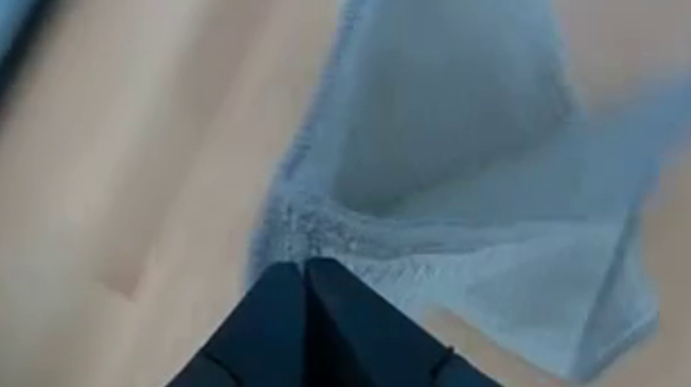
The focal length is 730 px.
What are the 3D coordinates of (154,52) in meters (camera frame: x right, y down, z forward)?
(-0.129, -0.094, 0.474)

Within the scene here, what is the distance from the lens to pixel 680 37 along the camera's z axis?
0.452 meters

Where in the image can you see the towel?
(295, 230)

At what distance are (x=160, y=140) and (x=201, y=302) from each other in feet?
0.354

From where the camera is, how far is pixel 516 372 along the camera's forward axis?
38.6 centimetres

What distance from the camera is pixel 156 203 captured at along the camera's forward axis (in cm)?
44.6

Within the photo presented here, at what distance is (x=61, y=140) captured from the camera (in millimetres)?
461

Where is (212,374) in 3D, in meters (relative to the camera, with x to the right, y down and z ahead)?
(-0.013, 0.017, 0.069)

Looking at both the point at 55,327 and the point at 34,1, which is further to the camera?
the point at 34,1

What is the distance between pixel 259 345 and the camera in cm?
7.6

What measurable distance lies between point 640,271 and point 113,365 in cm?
29.8

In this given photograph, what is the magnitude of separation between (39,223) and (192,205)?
0.103m

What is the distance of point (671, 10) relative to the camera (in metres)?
0.457

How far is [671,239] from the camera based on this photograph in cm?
42.1

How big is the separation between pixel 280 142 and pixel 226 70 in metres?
0.062

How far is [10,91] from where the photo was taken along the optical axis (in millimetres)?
474
